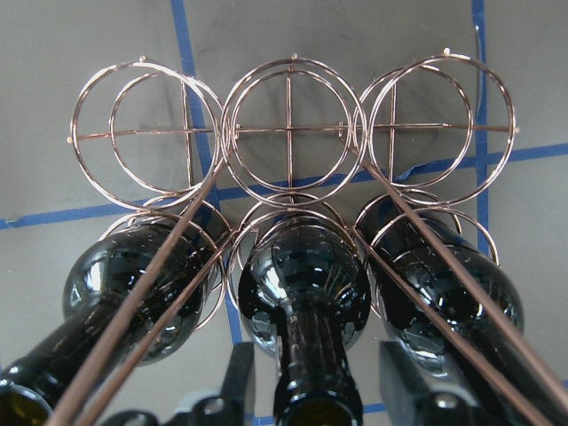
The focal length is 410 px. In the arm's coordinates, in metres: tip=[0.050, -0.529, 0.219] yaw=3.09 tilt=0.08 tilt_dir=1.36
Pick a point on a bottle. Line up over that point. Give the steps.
Bottle: pixel (304, 292)
Where the gripper would land: (317, 364)
Gap right in the image ≈ -0.004 m
Gap up in the image ≈ 0.012 m
Image right, in the arm's axes = (cos(yaw), sin(yaw)) = (cos(3.09), sin(3.09)) = (-0.999, 0.052)
Image up, in the arm's axes = (-sin(yaw), cos(yaw)) = (-0.052, -0.999)
Move = gap right · image right + gap up · image up = -0.004 · (-0.999, 0.052) + 0.012 · (-0.052, -0.999) = (0.003, -0.012) m
Goal = tip + move = (0.050, -0.529) + (0.003, -0.012) = (0.053, -0.541) m
Length of the move = √(0.003² + (-0.012)²) = 0.012 m
Lined up already (within 0.02 m)? 0.012 < 0.02, so yes
